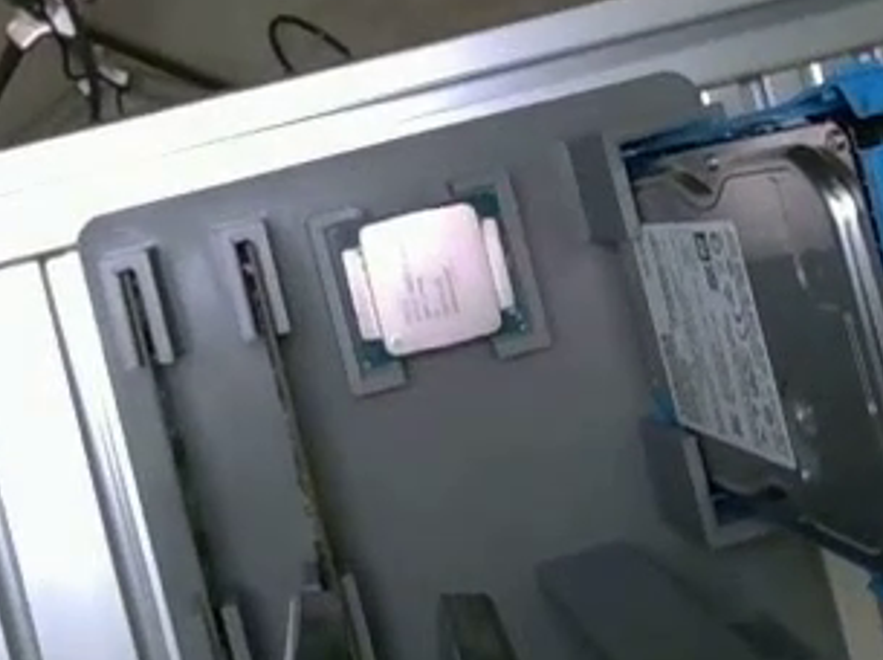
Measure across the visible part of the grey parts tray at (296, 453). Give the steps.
Real size ≈ 16.5 cm
Opposite edges: (148, 520), (648, 395)
Size in the image = sqrt((648 - 148)^2 + (520 - 395)^2) = 515 px
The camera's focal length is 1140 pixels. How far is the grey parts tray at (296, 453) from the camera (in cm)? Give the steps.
Depth = focal length * real size / size in the image = 1140 * 16.5 / 515 = 36.5 cm
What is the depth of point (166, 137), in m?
0.374
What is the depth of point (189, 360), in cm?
36.1
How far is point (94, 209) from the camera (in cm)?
37.2
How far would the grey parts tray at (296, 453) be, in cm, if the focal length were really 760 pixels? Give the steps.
Depth = focal length * real size / size in the image = 760 * 16.5 / 515 = 24.3 cm
